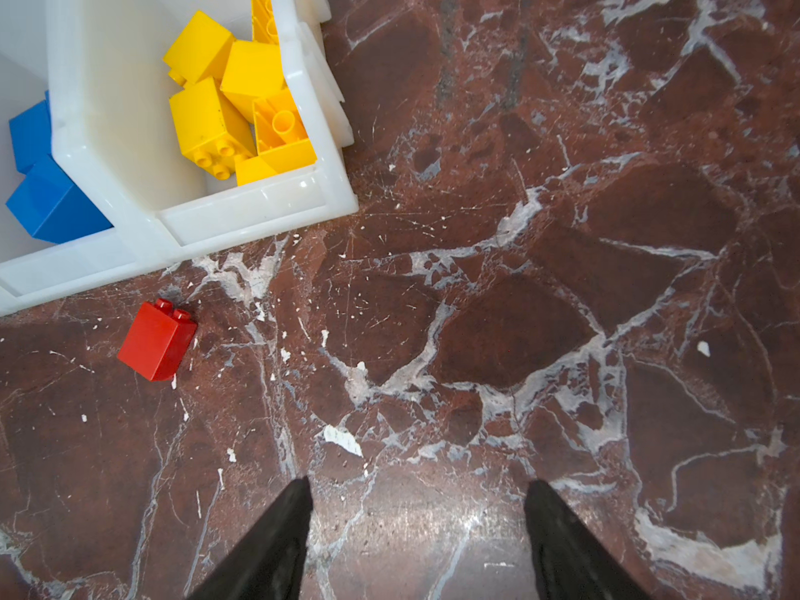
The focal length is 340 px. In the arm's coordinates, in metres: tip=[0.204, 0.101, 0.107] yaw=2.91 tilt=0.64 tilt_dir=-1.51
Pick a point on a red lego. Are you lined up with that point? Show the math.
Red lego: pixel (164, 328)
Going straight down, the gripper lands at: (447, 422)
Offset right in the image ≈ -0.175 m
Offset up in the image ≈ 0.051 m
Image right, in the arm's axes = (cos(yaw), sin(yaw)) = (cos(2.91), sin(2.91)) = (-0.973, 0.230)
Image up, in the arm's axes = (-sin(yaw), cos(yaw)) = (-0.230, -0.973)
Move = offset right × image right + offset up × image up = -0.175 × (-0.973, 0.230) + 0.051 × (-0.230, -0.973) = (0.159, -0.090) m
Goal = tip + move = (0.204, 0.101) + (0.159, -0.090) = (0.363, 0.011) m
Distance to move = √(0.159² + (-0.090)²) = 0.183 m
Lined up (within 0.02 m)? 0.183 ≥ 0.02, so no
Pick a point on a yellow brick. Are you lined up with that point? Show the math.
Yellow brick: pixel (197, 57)
Going straight down, the gripper lands at: (447, 422)
Offset right in the image ≈ -0.146 m
Offset up in the image ≈ 0.206 m
Image right, in the arm's axes = (cos(yaw), sin(yaw)) = (cos(2.91), sin(2.91)) = (-0.973, 0.230)
Image up, in the arm's axes = (-sin(yaw), cos(yaw)) = (-0.230, -0.973)
Move = offset right × image right + offset up × image up = -0.146 × (-0.973, 0.230) + 0.206 × (-0.230, -0.973) = (0.095, -0.234) m
Goal = tip + move = (0.204, 0.101) + (0.095, -0.234) = (0.299, -0.133) m
Distance to move = √(0.095² + (-0.234)²) = 0.253 m
Lined up (within 0.02 m)? 0.253 ≥ 0.02, so no
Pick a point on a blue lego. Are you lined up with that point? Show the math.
Blue lego: pixel (51, 207)
Going straight down, the gripper lands at: (447, 422)
Offset right in the image ≈ -0.224 m
Offset up in the image ≈ 0.116 m
Image right, in the arm's axes = (cos(yaw), sin(yaw)) = (cos(2.91), sin(2.91)) = (-0.973, 0.230)
Image up, in the arm's axes = (-sin(yaw), cos(yaw)) = (-0.230, -0.973)
Move = offset right × image right + offset up × image up = -0.224 × (-0.973, 0.230) + 0.116 × (-0.230, -0.973) = (0.191, -0.164) m
Goal = tip + move = (0.204, 0.101) + (0.191, -0.164) = (0.395, -0.063) m
Distance to move = √(0.191² + (-0.164)²) = 0.252 m
Lined up (within 0.02 m)? 0.252 ≥ 0.02, so no
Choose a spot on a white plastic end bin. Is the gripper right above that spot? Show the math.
White plastic end bin: pixel (87, 48)
Going straight down, the gripper lands at: (447, 422)
Offset right in the image ≈ -0.167 m
Offset up in the image ≈ 0.177 m
Image right, in the arm's axes = (cos(yaw), sin(yaw)) = (cos(2.91), sin(2.91)) = (-0.973, 0.230)
Image up, in the arm's axes = (-sin(yaw), cos(yaw)) = (-0.230, -0.973)
Move = offset right × image right + offset up × image up = -0.167 × (-0.973, 0.230) + 0.177 × (-0.230, -0.973) = (0.122, -0.211) m
Goal = tip + move = (0.204, 0.101) + (0.122, -0.211) = (0.326, -0.110) m
Distance to move = √(0.122² + (-0.211)²) = 0.244 m
Lined up (within 0.02 m)? 0.244 ≥ 0.02, so no
